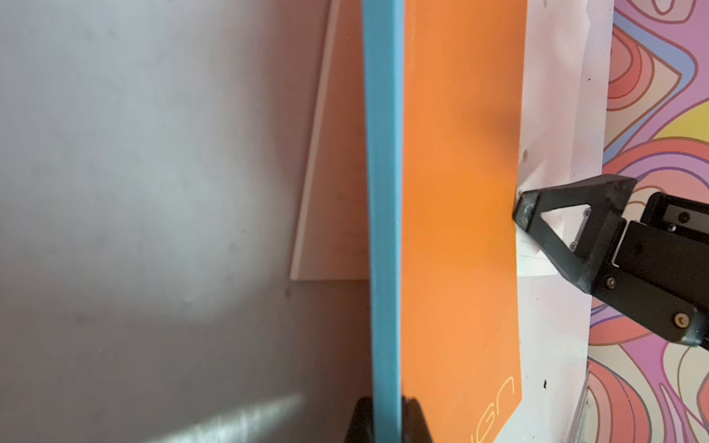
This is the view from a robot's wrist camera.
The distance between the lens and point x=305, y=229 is 0.09 meters.
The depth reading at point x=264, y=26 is 0.07 meters.
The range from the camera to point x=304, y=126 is 0.08 meters.
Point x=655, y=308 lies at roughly 0.18 meters from the camera.
